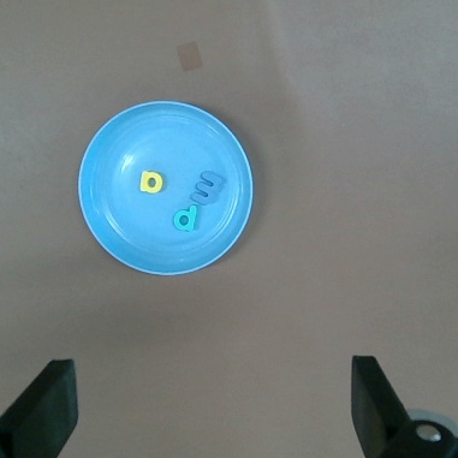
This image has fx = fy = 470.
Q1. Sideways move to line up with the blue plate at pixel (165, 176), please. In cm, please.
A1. 8.4 centimeters to the left

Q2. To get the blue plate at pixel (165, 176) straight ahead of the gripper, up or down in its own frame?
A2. up

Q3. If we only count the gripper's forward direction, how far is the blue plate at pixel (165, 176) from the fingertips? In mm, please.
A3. 386 millimeters

